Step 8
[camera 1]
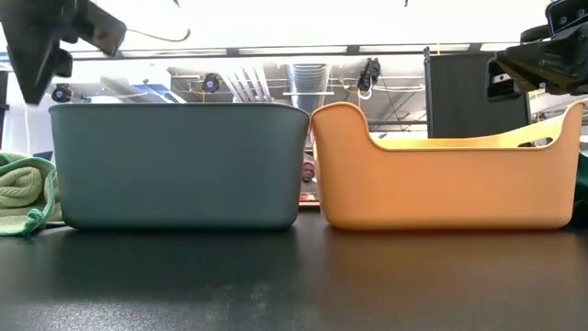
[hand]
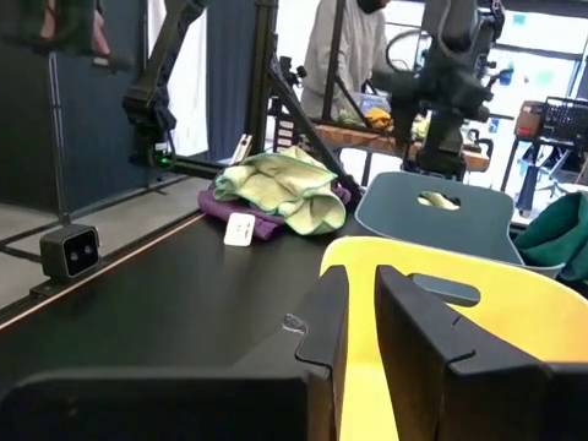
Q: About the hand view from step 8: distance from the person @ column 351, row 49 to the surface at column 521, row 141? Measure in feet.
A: 5.7
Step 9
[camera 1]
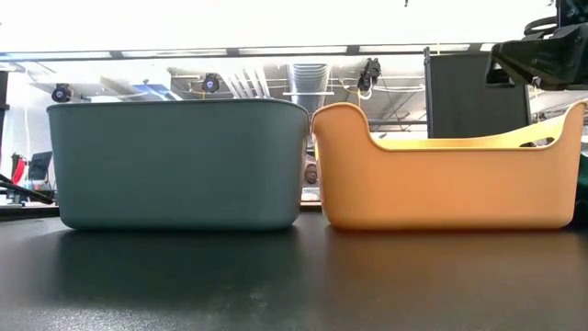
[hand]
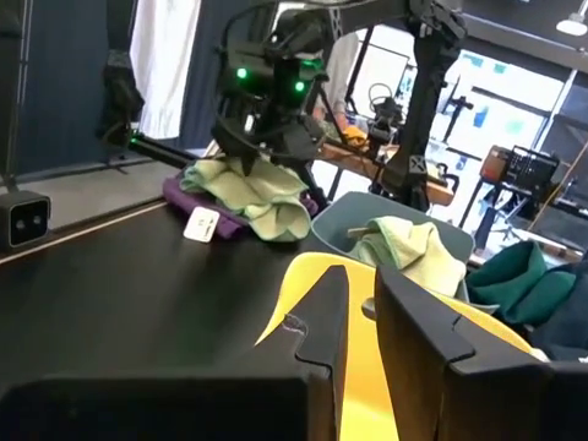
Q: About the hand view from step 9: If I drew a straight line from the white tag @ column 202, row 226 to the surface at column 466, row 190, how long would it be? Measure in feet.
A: 9.4
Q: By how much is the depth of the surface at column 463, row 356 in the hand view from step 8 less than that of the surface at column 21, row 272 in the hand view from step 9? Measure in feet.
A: 1.1
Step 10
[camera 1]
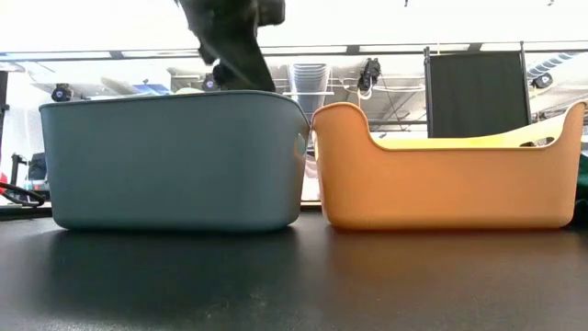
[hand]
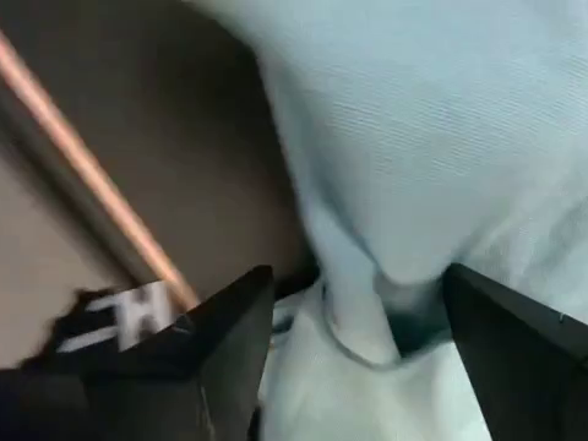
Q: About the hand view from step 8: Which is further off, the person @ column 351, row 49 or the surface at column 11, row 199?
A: surface at column 11, row 199
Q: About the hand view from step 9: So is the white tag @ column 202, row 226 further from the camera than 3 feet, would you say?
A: No
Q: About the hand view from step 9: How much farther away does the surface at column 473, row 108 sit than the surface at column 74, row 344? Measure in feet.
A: 8.4
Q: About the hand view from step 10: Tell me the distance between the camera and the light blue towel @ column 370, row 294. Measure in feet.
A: 0.3
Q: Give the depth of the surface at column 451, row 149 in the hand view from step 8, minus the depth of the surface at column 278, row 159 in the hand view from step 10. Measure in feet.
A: 1.7
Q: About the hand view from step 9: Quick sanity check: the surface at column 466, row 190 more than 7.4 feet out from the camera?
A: Yes
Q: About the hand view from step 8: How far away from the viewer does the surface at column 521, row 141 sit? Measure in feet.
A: 9.0
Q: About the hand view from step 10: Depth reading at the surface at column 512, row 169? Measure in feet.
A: 0.3
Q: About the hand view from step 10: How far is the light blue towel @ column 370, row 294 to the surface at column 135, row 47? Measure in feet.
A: 0.3
